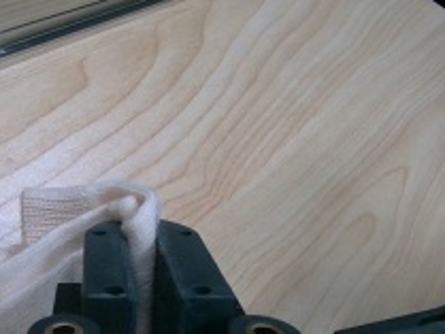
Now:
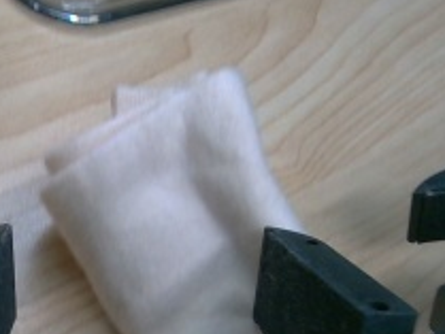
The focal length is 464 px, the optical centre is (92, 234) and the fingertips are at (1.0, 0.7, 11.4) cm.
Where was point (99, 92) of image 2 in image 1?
out of view
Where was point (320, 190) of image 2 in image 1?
[229, 208]
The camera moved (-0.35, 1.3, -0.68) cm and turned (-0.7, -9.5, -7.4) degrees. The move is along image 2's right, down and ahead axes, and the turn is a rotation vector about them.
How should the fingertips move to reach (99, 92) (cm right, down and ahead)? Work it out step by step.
Match in image 1: out of view, so can't triangulate
Estimated depth ≈ 17.0 cm
Right of the camera = (x − centre x) × depth ÷ focal length = (99 − 92) × 17.0 ÷ 464 = 0.3 cm
Down from the camera = (y − centre y) × depth ÷ focal length = (92 − 234) × 17.0 ÷ 464 = -5.2 cm
Offset = (right, down, depth) − fingertips = (0.3, -5.2, 17.0) − (1.0, 0.7, 11.4) = (-0.7, -5.9, 5.6) cm
Between the fingers? no
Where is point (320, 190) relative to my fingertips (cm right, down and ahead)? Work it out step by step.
Match in image 1: (229, 208)
Lens distortion: small
Corrected for the turn = (229, 208) rotated by (0.7, 9.5, 7.4) degrees = (321, 225)
Disparity in y = 225 − 190 = 35 px
Pixels from centre = 225 − 234 = -9 px
Depth = (focal length × move down − pixels from centre × move ahead) ÷ disparity = (464 × 1.3 − (-9) × (-0.68)) ÷ 35 = (603.2 − 6.12) ÷ 35 = 597.08 ÷ 35 = 17.1 cm
Right of the camera = (x − centre x) × depth ÷ focal length = (320 − 92) × 17.1 ÷ 464 = 8.4 cm
Down from the camera = (y − centre y) × depth ÷ focal length = (190 − 234) × 17.1 ÷ 464 = -1.6 cm
Offset = (right, down, depth) − fingertips = (8.4, -1.6, 17.1) − (1.0, 0.7, 11.4) = (7.4, -2.3, 5.7) cm
Between the fingers? no
